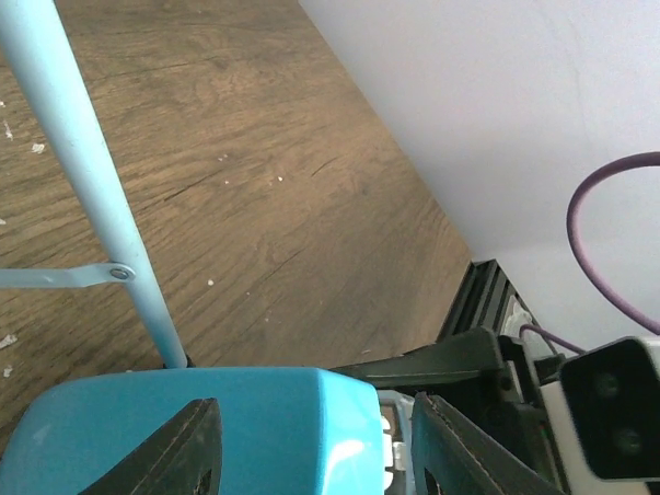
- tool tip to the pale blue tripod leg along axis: 24 millimeters
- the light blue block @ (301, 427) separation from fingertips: 20 millimeters
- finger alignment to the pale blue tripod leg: left 57 millimeters, up 79 millimeters
